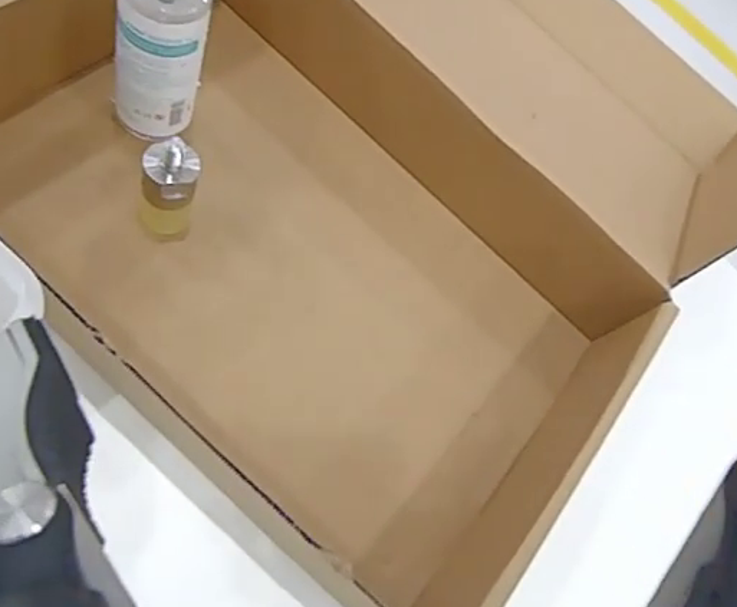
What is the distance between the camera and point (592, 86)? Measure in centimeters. The depth is 50.0 centimeters.
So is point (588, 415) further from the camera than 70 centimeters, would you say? No.
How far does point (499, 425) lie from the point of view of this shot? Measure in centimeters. Around 37.4 centimeters.
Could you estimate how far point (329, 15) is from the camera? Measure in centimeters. Point (329, 15) sits about 38.5 centimeters away.
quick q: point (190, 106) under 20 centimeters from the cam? No.
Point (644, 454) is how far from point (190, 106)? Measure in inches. It comes to 12.7 inches.
